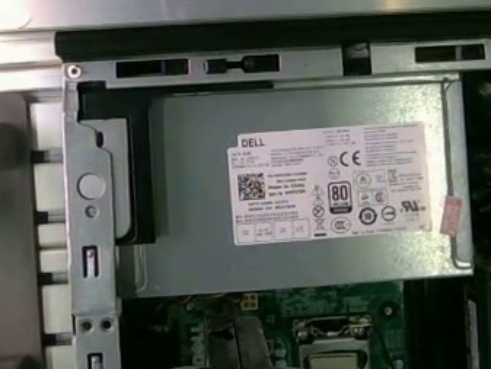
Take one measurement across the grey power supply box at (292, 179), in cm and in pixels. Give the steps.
True span ≈ 7.6 cm
Edges: (286, 89), (300, 286)
Span in pixels = √((300 − 286)² + (286 − 89)²) = 197 px
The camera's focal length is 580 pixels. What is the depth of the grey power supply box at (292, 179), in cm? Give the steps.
Depth = focal length × true span ÷ span in pixels = 580 × 7.6 ÷ 197 = 22.4 cm
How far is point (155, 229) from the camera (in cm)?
22.0
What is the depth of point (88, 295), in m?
0.20
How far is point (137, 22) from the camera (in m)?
0.38
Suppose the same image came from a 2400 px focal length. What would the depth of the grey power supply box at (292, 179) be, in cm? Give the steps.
Depth = focal length × true span ÷ span in pixels = 2400 × 7.6 ÷ 197 = 92.6 cm
